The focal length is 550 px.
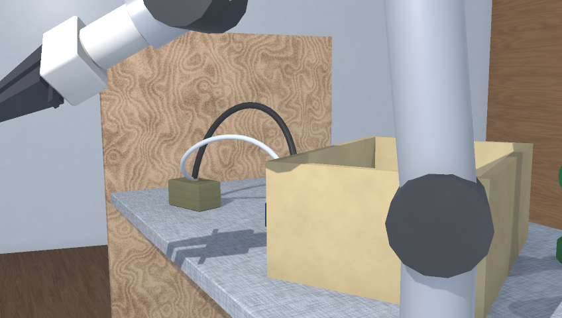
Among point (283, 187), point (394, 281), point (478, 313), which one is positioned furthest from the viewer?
point (283, 187)

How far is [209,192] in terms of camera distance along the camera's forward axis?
120.5cm

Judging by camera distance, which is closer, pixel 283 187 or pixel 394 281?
pixel 394 281

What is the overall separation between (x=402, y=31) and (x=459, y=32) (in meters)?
0.045

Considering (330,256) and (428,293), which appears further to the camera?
(330,256)

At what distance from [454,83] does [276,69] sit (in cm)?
117.6

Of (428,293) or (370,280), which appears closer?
(428,293)

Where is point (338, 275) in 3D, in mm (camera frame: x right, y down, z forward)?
(77, 157, 731)

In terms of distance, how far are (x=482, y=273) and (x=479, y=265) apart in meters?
0.010

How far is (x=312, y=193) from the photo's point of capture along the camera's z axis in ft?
2.414

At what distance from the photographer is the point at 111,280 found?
4.704 ft

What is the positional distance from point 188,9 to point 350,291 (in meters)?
0.416

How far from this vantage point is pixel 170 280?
1.511m

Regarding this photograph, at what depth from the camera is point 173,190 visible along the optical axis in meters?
1.242

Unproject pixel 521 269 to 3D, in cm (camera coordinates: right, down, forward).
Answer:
(35.9, 16.5, 81.2)

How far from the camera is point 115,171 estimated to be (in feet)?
4.605

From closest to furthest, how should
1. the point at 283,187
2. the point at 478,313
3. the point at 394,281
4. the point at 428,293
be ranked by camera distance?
the point at 428,293 < the point at 478,313 < the point at 394,281 < the point at 283,187

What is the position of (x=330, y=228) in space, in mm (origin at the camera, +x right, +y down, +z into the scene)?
(66, 93, 728)

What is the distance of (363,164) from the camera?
1.045m

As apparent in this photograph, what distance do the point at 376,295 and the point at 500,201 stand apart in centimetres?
19.8

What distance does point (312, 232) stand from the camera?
2.439ft

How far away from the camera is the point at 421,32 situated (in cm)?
43.5

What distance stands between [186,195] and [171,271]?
1.275 feet
